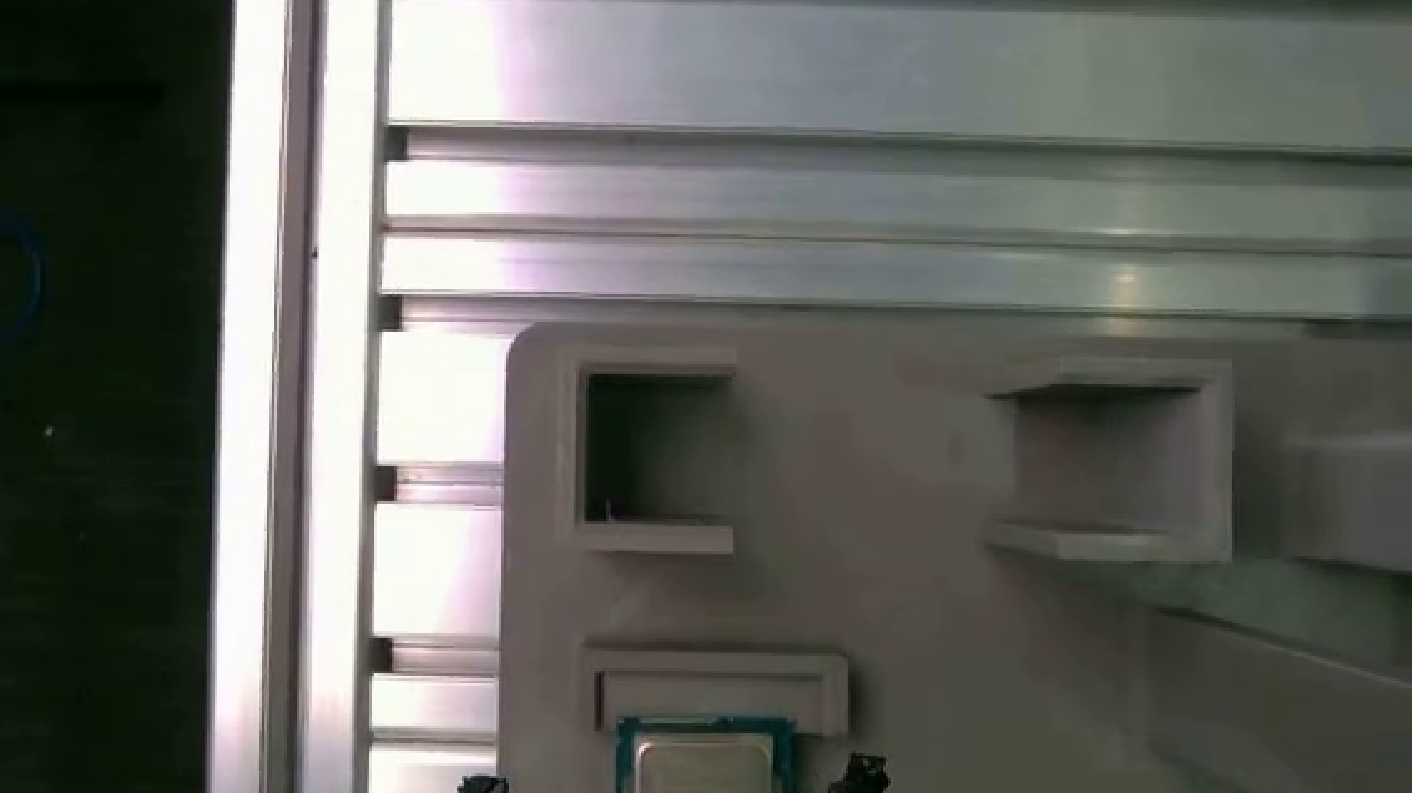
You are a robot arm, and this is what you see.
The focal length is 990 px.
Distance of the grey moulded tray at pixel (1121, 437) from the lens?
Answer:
The grey moulded tray at pixel (1121, 437) sits about 21.2 cm away.
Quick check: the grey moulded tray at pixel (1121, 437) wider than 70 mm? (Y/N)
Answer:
N
